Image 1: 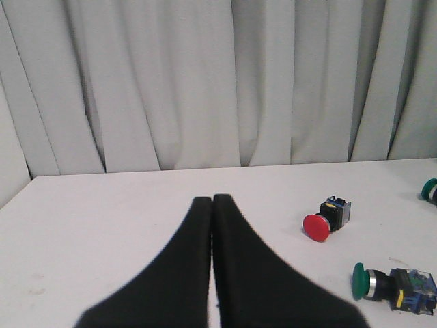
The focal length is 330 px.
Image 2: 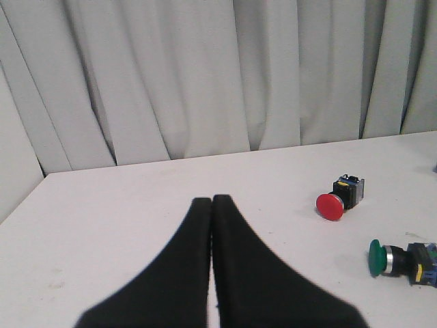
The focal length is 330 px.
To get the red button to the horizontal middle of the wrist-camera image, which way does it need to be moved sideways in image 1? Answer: left
